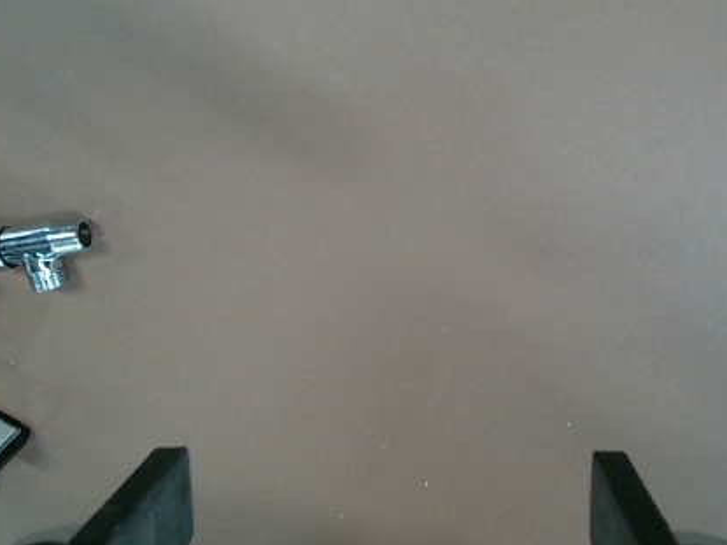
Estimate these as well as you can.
Q1. relative position of the chrome fitting at <37, 246> wrt fingertips in gripper coords
Reply in plain English.
A1. To bring the fingertips to the chrome fitting at <37, 246>, the gripper must move 207 millimeters left, 36 millimeters up and 209 millimeters forward.

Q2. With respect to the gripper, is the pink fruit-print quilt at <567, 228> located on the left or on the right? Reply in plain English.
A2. I can't answer that: there isn't a pink fruit-print quilt in the photo.

